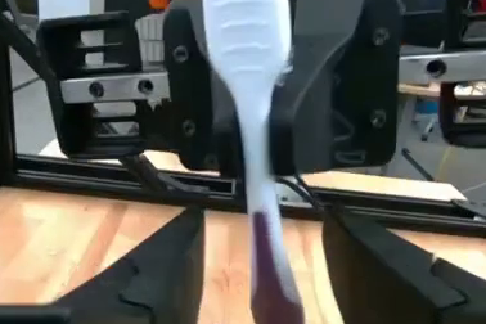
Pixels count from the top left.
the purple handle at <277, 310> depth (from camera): 0.09 m
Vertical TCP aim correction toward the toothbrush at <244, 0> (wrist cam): up
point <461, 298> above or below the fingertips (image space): below
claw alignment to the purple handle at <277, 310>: 0.00 m right; 0.01 m down
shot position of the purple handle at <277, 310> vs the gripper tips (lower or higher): lower
